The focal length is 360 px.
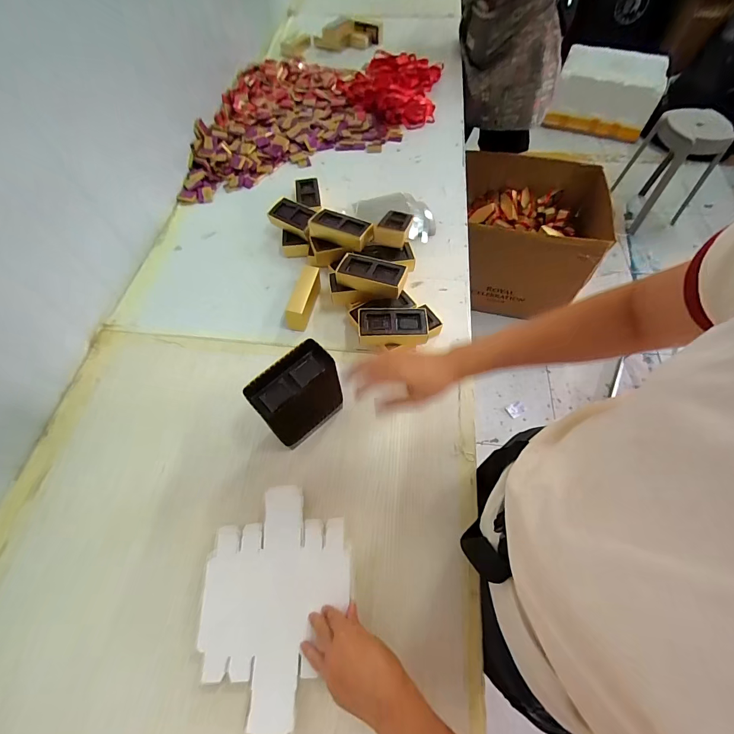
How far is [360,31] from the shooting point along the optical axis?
49.30 inches

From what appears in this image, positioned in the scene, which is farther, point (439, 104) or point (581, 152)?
point (581, 152)

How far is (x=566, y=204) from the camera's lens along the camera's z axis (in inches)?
58.99

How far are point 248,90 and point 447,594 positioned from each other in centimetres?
134.5

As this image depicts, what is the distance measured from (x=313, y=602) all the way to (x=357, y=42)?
168.1 cm

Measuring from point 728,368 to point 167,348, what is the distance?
73.1cm

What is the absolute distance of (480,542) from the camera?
40.1cm

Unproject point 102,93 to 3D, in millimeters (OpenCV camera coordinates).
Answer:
(-746, -770, 1009)

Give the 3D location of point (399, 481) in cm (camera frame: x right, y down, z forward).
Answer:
(4.9, 17.0, 53.3)

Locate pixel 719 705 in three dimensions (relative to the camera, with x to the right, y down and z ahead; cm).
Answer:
(13.9, 13.4, 14.1)

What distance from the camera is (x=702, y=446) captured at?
0.188 metres

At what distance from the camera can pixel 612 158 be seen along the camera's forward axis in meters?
2.196

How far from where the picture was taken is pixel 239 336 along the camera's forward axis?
2.177 feet

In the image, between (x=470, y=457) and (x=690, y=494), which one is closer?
(x=690, y=494)

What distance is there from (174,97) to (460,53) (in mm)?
944

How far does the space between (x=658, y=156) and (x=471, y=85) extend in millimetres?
1312

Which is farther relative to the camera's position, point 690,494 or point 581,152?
point 581,152

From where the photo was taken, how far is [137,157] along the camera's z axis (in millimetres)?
1077

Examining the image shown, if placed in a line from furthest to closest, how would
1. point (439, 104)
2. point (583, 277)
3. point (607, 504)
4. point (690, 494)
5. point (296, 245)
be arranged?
1. point (583, 277)
2. point (439, 104)
3. point (296, 245)
4. point (607, 504)
5. point (690, 494)

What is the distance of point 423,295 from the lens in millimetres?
715

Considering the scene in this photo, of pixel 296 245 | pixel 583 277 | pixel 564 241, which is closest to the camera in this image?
pixel 296 245

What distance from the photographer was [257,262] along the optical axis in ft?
2.524

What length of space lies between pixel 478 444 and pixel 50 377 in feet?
3.883
